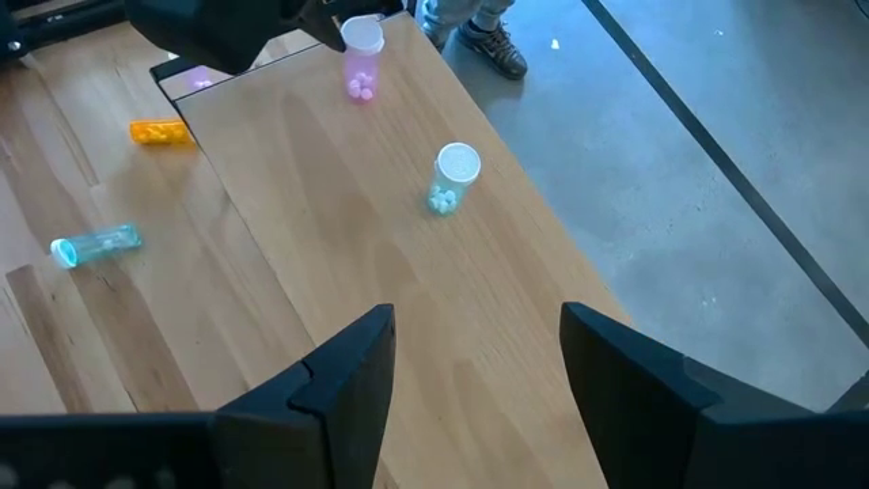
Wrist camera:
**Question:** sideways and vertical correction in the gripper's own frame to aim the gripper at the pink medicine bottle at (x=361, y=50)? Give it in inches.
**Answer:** You'd move 2.5 in to the left and 2.9 in up.

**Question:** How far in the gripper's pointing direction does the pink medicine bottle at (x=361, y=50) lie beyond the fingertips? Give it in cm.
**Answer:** About 21.7 cm along the axis.

